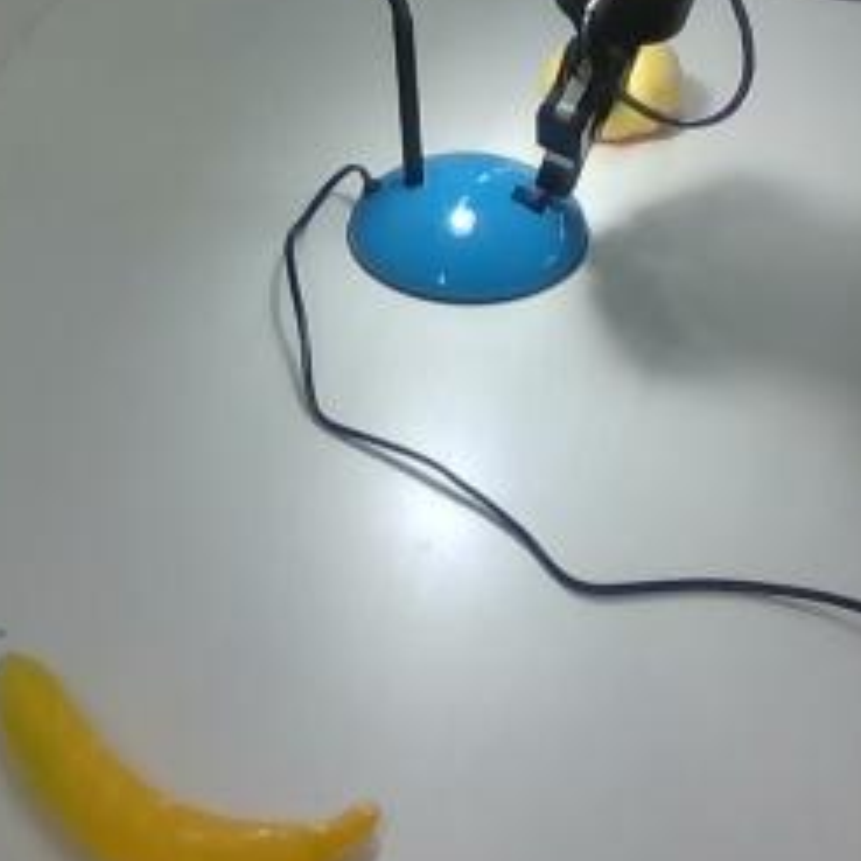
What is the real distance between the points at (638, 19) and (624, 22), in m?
0.007
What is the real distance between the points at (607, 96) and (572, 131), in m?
0.043
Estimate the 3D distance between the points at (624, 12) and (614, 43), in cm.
2.0
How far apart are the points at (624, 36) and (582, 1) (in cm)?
2.8
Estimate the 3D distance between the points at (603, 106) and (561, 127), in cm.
4.3
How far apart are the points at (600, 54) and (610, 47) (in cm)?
0.7
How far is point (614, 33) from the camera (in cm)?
110.7
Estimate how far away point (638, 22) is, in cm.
110.1
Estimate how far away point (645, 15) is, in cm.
109.8
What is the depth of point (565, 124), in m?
1.121
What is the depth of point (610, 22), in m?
1.103
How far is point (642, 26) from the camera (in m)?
1.103
